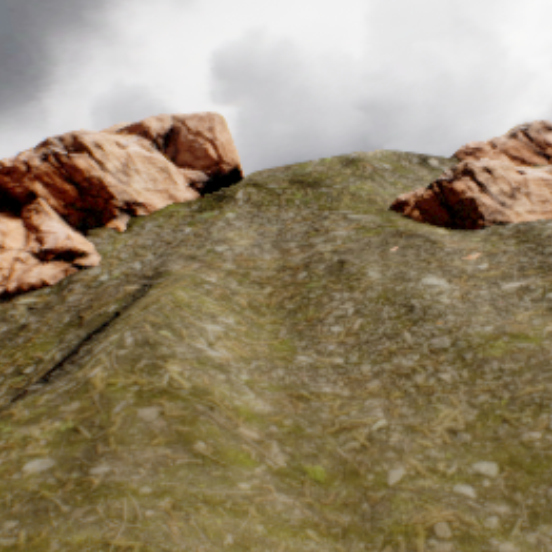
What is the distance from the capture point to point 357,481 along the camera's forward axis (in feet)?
85.4

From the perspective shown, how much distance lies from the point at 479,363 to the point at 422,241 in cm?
2047

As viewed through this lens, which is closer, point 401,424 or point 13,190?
point 401,424

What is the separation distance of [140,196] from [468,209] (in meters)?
35.1

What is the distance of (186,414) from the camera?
30.0 metres

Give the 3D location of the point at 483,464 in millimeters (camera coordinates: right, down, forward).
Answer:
(8138, 7321, 25351)

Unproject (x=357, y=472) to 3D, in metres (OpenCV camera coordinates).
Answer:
(3.35, 7.74, 26.54)

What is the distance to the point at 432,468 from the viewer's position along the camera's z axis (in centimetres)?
2579

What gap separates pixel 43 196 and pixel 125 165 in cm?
902

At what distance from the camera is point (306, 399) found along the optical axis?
32510 millimetres

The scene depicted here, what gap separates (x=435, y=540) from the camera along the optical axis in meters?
22.0

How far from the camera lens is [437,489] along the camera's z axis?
80.5 feet

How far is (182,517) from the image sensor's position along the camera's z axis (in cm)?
2357

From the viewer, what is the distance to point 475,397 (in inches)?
1171

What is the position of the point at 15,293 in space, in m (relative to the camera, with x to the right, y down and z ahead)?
(-21.30, 1.45, 61.56)

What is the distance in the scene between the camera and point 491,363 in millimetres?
31736

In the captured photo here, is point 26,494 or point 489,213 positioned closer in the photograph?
point 26,494

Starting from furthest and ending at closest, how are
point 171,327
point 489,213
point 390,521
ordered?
point 489,213 > point 171,327 > point 390,521

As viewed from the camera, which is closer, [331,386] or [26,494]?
[26,494]

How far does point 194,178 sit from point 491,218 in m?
36.3

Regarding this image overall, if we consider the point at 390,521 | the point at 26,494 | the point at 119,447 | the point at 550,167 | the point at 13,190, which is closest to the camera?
the point at 390,521

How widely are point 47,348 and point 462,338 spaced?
29627mm

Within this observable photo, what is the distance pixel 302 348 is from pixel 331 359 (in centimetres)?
243
